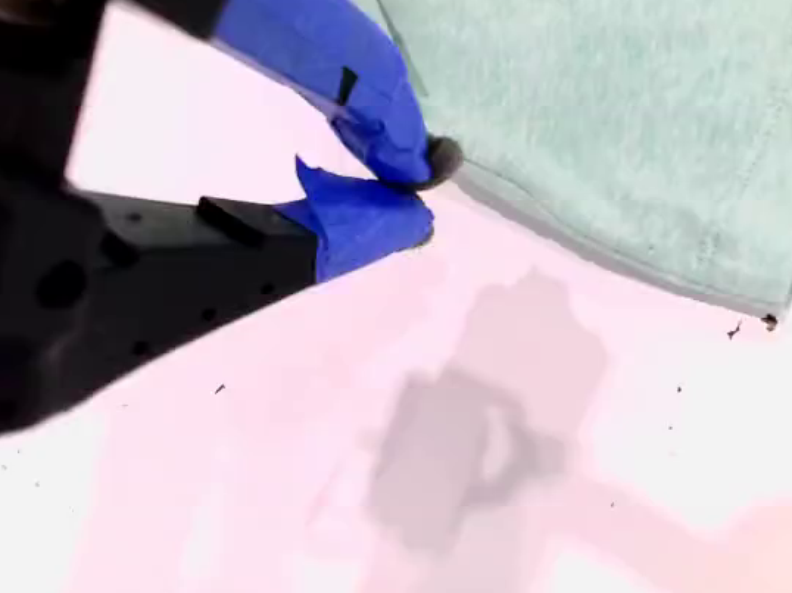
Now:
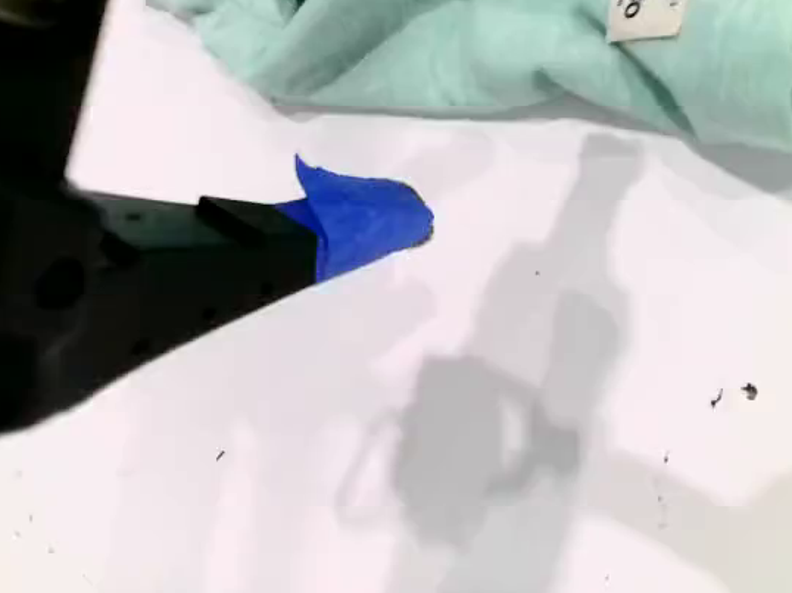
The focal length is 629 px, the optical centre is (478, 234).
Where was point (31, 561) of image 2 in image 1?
[8, 510]
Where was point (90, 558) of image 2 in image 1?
[72, 508]
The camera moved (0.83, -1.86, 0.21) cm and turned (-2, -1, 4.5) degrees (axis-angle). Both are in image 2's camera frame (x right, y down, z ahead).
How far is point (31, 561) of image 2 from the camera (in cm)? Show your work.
In image 1: (8, 510)
Lens distortion: too large to triangulate
Depth: about 24.6 cm
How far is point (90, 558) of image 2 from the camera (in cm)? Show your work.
In image 1: (72, 508)
Lens distortion: too large to triangulate
Depth: about 23.0 cm
